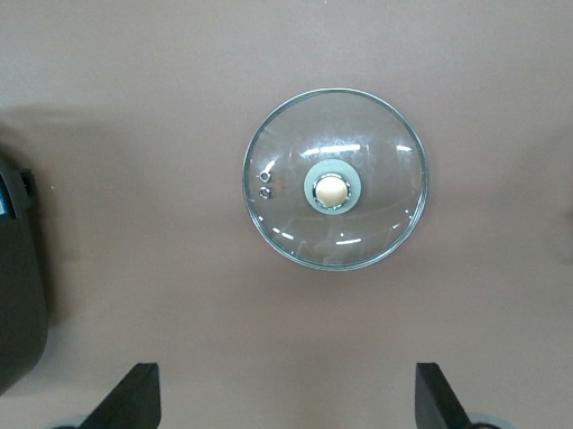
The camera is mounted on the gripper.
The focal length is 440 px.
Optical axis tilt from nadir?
16°
